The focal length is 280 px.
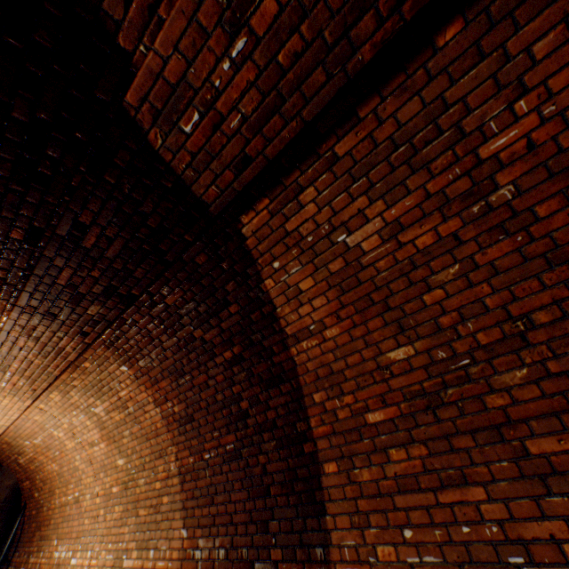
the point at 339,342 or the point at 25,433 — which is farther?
the point at 25,433

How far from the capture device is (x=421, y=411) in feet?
6.80

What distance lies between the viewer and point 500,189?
5.58ft

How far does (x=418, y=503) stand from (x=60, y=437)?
6.72 meters

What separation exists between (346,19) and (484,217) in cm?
134

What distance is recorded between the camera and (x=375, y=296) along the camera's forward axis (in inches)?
86.7

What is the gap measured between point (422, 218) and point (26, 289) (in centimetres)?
346

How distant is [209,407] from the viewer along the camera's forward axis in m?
3.40

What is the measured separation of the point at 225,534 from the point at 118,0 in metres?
4.30

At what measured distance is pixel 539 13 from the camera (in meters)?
1.36

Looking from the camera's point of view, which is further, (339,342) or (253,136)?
(339,342)

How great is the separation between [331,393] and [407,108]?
2.18 metres

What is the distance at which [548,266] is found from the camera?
168 cm

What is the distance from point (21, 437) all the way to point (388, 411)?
321 inches

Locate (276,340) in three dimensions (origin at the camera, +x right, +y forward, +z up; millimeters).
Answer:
(-81, 2730, -533)

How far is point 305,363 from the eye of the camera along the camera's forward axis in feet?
8.62

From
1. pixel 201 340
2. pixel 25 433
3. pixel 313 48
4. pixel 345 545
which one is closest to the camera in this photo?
pixel 313 48

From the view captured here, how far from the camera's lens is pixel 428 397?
2051 millimetres

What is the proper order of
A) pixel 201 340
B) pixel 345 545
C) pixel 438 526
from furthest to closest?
pixel 201 340, pixel 345 545, pixel 438 526

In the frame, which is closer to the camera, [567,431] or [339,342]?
[567,431]

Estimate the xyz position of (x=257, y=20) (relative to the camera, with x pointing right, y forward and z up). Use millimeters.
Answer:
(-127, 1333, 1235)

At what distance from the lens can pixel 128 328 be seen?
334cm

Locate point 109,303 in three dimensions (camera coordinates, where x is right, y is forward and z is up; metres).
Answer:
(-1.76, 2.87, -0.19)
